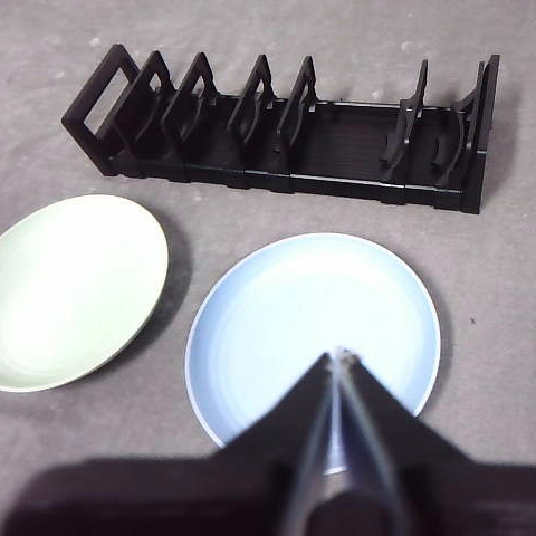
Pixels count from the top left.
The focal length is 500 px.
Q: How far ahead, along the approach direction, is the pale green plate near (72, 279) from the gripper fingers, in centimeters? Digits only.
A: 33.1
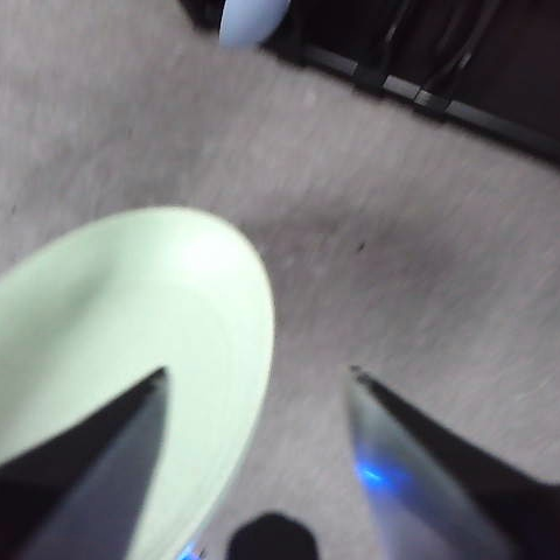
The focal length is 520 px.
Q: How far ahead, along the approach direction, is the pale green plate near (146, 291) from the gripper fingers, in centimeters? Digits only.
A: 15.0
